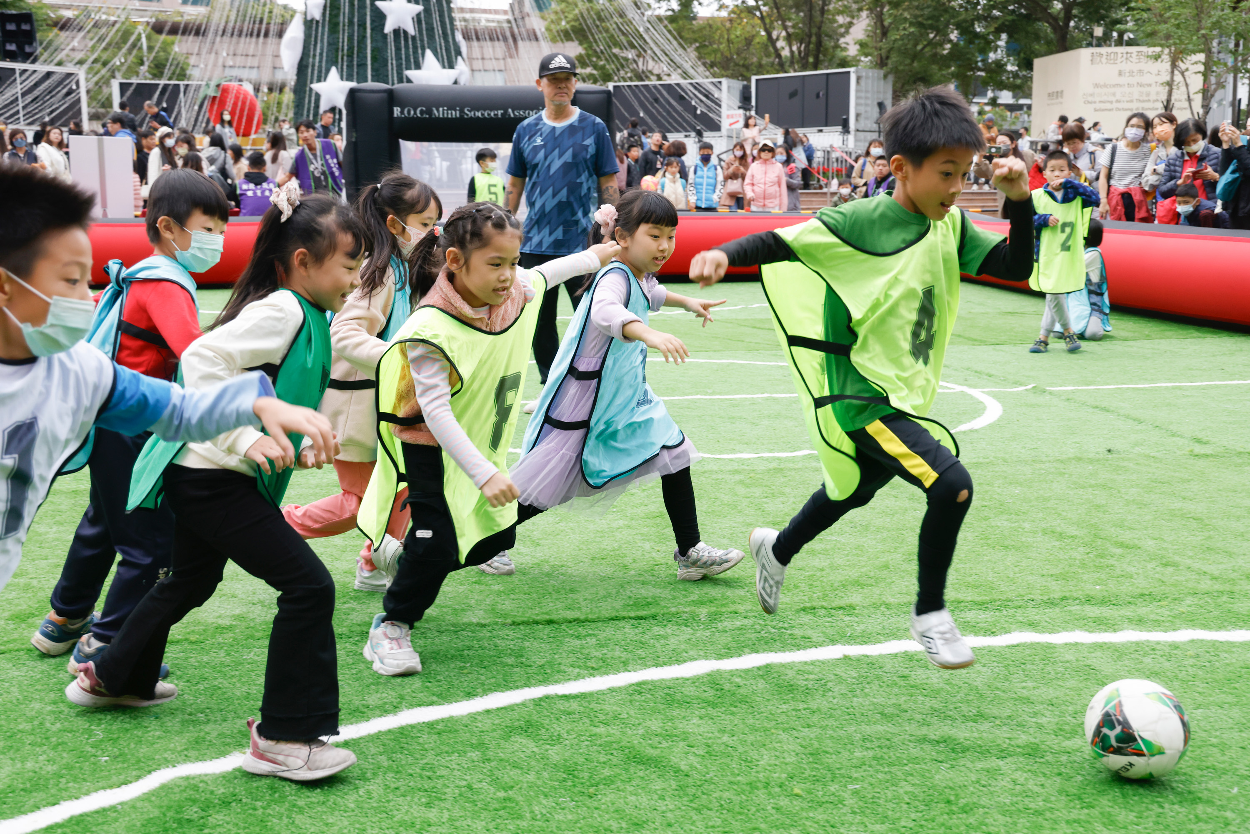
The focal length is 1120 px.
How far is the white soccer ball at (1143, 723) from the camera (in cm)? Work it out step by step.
Edges: (1084, 730), (1190, 730)
Actual size parallel to the image plane ≈ 27.2 cm
Size in the image = 1190 - 1084 = 106 px
Depth = focal length × actual size / size in the image = 1120 × 27.2 / 106 = 287.4 cm
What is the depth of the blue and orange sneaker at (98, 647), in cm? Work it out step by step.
Edges: (77, 642), (163, 679)
Actual size parallel to the image plane ≈ 30.0 cm
Size in the image = √((163 - 77)² + (679 - 642)²) = 94 px
Depth = focal length × actual size / size in the image = 1120 × 30.0 / 94 = 357.4 cm
